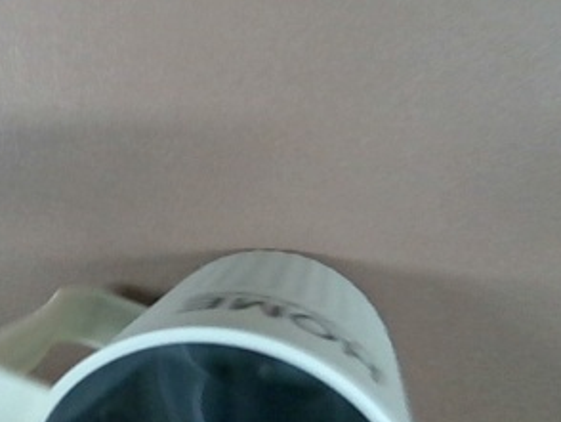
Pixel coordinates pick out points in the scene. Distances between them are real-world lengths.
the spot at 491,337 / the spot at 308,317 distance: 8.6 centimeters.
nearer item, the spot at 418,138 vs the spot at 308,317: The spot at 308,317.
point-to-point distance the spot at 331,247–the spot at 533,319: 6.0 centimeters.
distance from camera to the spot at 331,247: 22.2 centimeters.
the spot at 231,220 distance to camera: 22.2 centimeters.
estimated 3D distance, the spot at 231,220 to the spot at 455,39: 8.0 centimeters.
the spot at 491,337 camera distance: 22.3 centimeters.
